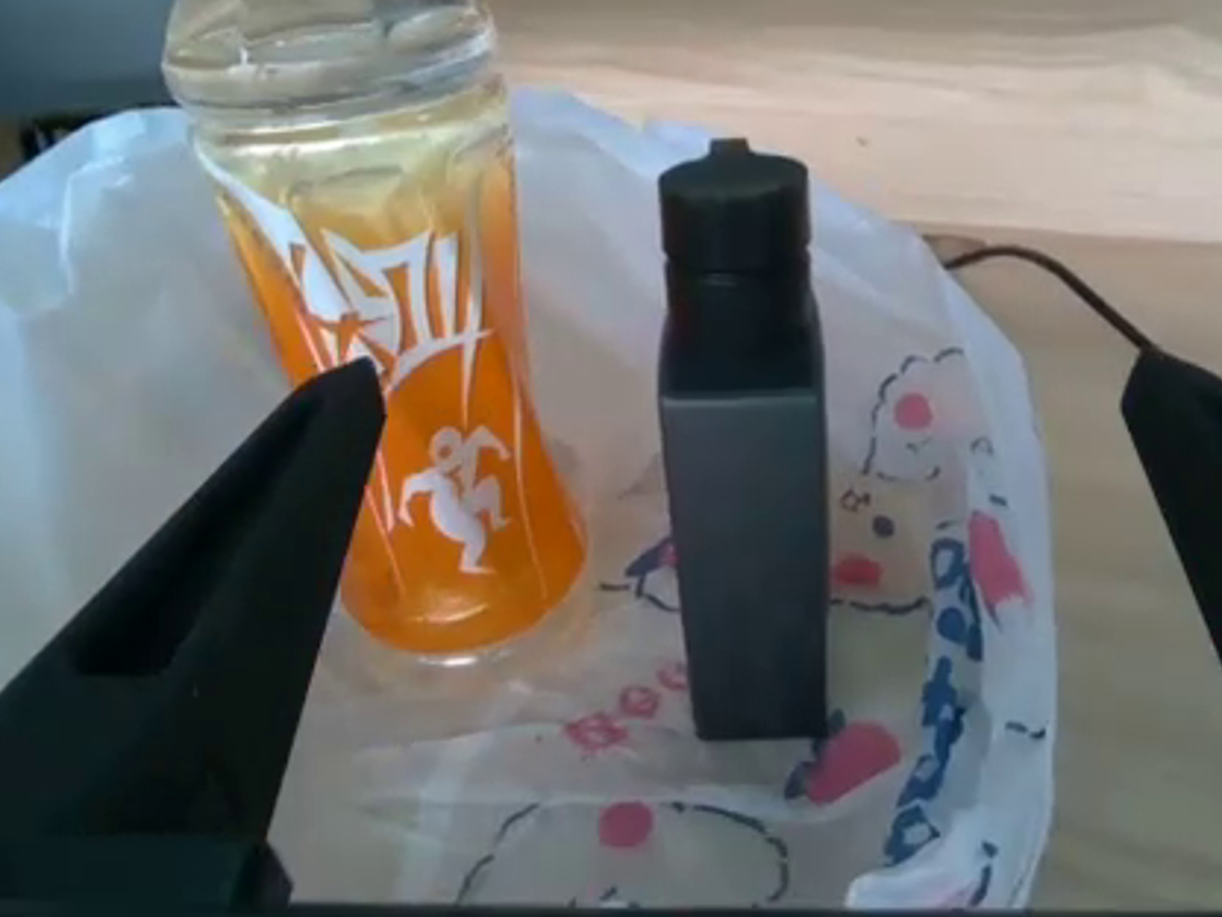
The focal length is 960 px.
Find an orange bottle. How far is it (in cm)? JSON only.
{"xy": [336, 86], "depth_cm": 17.9}
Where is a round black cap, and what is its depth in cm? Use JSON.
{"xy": [735, 192], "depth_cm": 19.2}
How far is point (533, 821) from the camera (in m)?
0.229
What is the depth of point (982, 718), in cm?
17.6
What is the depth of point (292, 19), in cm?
17.5
